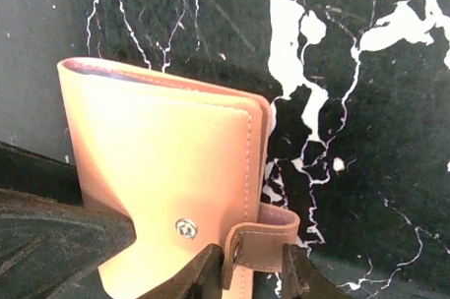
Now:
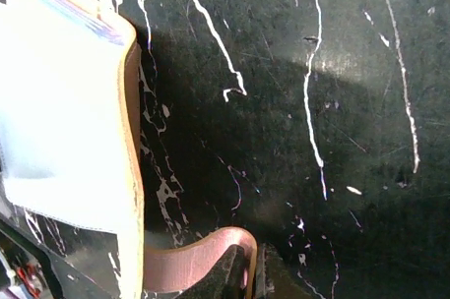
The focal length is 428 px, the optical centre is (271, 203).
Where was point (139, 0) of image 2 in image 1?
[354, 48]
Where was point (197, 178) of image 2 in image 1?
[356, 233]
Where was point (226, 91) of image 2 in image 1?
out of view
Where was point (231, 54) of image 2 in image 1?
out of view
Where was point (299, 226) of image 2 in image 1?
out of view
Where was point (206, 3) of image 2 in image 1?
out of view
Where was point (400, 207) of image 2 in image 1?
out of view
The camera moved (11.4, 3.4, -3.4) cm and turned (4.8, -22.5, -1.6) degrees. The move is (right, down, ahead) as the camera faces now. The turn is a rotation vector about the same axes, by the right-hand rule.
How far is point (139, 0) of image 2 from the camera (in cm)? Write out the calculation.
Same point in image 1: (354, 48)
Lens distortion: small
Corrected for the turn = (354, 48) rotated by (-4.8, 22.5, 1.6) degrees = (553, 70)
Shift in x = 553 - 139 = 414 px
Pixels from centre = 553 - 271 = 282 px
Depth = (focal length * move right - pixels from centre * move ahead) / shift = (428 * 11.4 - 282 * (-3.4)) / 414 = (4879.2 - (-958.8)) / 414 = 5838 / 414 = 14.1 cm
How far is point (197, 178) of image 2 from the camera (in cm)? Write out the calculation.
Same point in image 1: (356, 233)
Lens distortion: small
Corrected for the turn = (356, 233) rotated by (-4.8, 22.5, 1.6) degrees = (557, 284)
Shift in x = 557 - 197 = 360 px
Pixels from centre = 557 - 271 = 286 px
Depth = (focal length * move right - pixels from centre * move ahead) / shift = (428 * 11.4 - 286 * (-3.4)) / 360 = (4879.2 - (-972.4)) / 360 = 5851.6 / 360 = 16.3 cm
